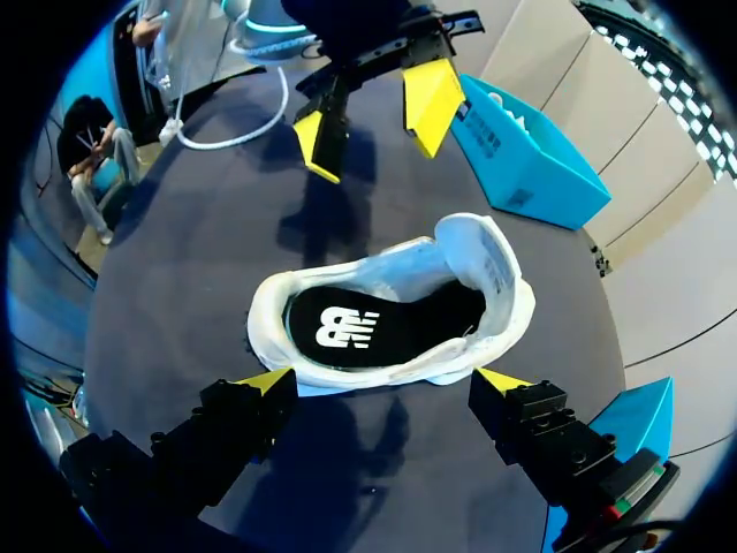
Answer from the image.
Say how far the black insole @ (x=347, y=328) is from the point at (x=458, y=466). Give it in cm.
around 19.6 cm
Please tell me the depth of the black insole @ (x=347, y=328) as seen from the camera. Give it in cm.
around 16.8 cm
Which sits closer to the camera, the point at (x=431, y=454) or the point at (x=372, y=257), in this frame?
the point at (x=372, y=257)
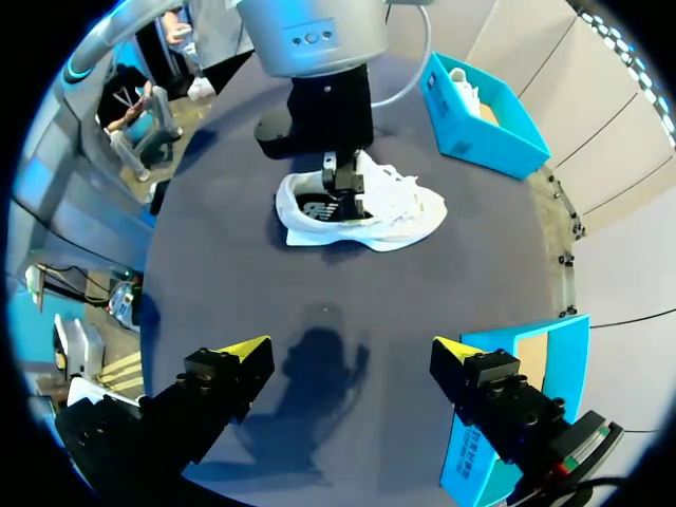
Say how far the shoe @ (x=370, y=206) is from the point at (x=354, y=250). Give it in cm.
around 10.2 cm
Please tell me the depth of the point at (x=243, y=163) as seen from the camera. Give it in cm.
around 40.0 cm
Which sits closer to the camera, the point at (x=260, y=199) or the shoe @ (x=370, y=206), in this frame?
the shoe @ (x=370, y=206)
